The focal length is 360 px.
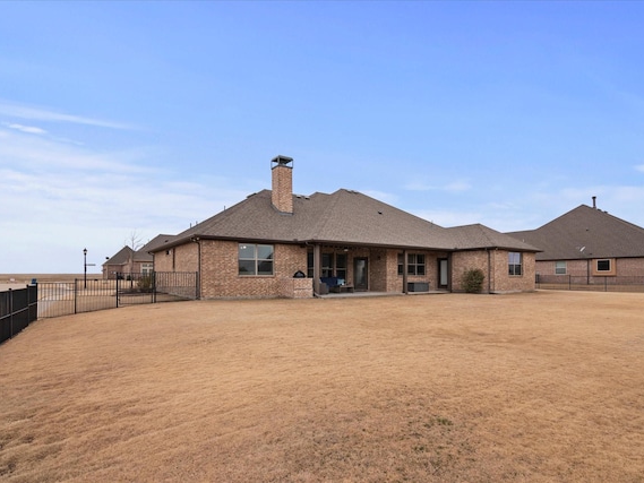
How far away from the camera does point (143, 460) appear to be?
3.31m

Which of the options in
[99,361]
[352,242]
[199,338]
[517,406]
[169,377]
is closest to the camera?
[517,406]

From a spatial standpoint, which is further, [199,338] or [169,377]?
[199,338]

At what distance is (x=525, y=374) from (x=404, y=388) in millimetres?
2216

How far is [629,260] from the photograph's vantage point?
1265 inches

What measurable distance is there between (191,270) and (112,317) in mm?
6629

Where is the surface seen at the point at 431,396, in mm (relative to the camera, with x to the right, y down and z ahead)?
(1466, 2068, 4785)

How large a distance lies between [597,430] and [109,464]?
4.90 meters

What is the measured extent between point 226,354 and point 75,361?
2.79 meters

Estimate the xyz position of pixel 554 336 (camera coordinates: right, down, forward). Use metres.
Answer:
(5.84, 2.40, 8.94)

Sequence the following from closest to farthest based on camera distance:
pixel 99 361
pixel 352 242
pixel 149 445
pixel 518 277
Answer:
pixel 149 445
pixel 99 361
pixel 352 242
pixel 518 277

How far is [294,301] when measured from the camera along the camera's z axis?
17.5 m

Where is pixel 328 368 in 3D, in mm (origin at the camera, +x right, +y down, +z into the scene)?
(120, 2151, 6139)

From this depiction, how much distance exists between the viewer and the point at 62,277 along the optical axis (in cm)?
7558

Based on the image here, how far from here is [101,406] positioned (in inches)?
184

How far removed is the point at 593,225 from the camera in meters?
36.4

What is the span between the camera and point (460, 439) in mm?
3623

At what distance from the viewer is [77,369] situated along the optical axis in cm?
644

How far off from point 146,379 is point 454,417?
4546 millimetres

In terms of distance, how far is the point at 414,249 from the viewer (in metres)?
23.2

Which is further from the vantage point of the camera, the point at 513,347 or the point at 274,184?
the point at 274,184

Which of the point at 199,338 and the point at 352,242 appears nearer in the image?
the point at 199,338

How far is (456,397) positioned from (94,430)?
430cm
